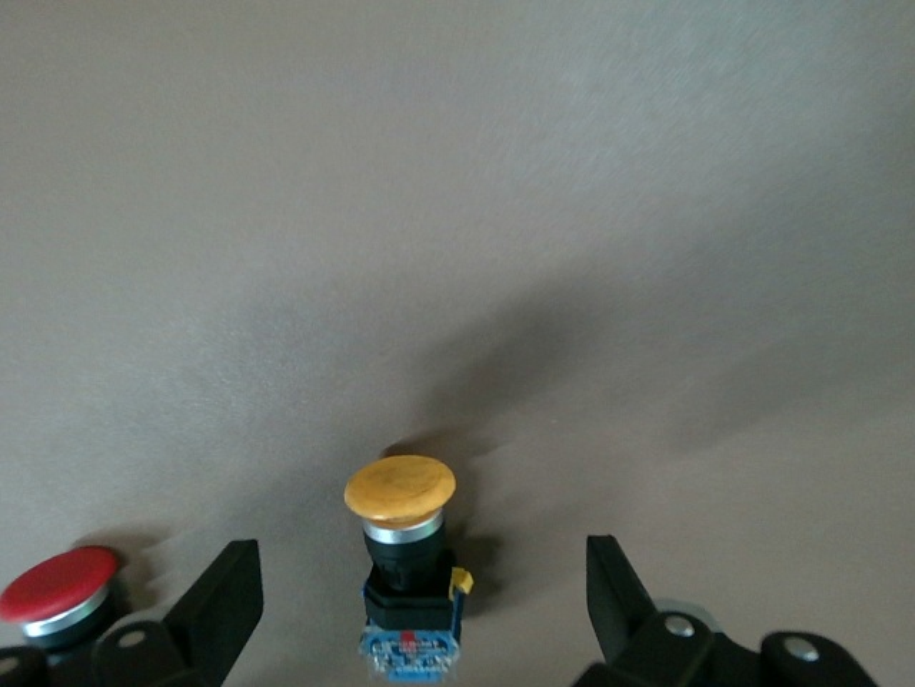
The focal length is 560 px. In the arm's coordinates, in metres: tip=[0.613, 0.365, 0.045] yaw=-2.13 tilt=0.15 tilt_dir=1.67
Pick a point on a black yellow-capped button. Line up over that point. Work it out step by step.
Black yellow-capped button: pixel (399, 490)
Going straight down, the gripper lands at: (436, 507)
Gap right in the picture ≈ -0.014 m
Gap up in the picture ≈ 0.003 m
Picture right, in the arm's axes = (cos(yaw), sin(yaw)) = (cos(-2.13), sin(-2.13)) = (-0.531, -0.848)
Picture up, in the arm's axes = (-sin(yaw), cos(yaw)) = (0.848, -0.531)
Move = gap right × picture right + gap up × picture up = -0.014 × (-0.531, -0.848) + 0.003 × (0.848, -0.531) = (0.010, 0.010) m
Target = tip + move = (0.613, 0.365) + (0.010, 0.010) = (0.623, 0.375) m
Length of the move = √(0.010² + 0.010²) = 0.014 m
Lined up already (within 0.02 m)? 0.014 < 0.02, so yes
